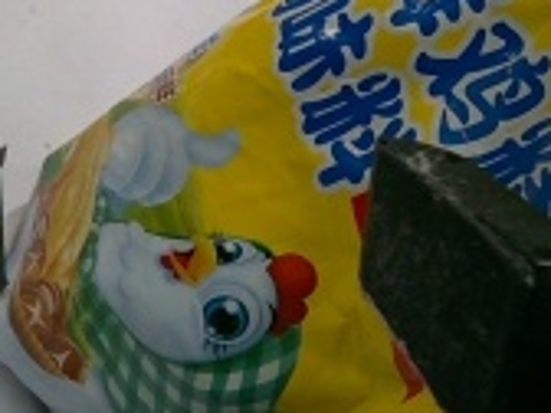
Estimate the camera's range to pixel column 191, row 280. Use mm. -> 157 mm
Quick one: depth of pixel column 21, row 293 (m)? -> 0.181 m
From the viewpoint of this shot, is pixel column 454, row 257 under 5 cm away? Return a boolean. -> false
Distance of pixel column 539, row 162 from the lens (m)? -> 0.129 m
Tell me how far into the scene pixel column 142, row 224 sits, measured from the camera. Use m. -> 0.164 m
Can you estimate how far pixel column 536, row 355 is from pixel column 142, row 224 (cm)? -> 10.3 cm
